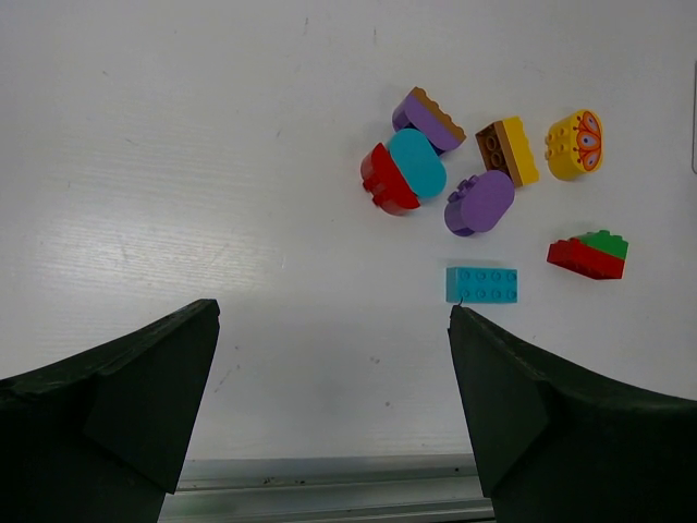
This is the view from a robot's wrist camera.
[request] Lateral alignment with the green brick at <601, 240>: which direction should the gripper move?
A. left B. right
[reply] B
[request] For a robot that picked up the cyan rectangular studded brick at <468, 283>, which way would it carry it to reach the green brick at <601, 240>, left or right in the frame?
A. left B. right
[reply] B
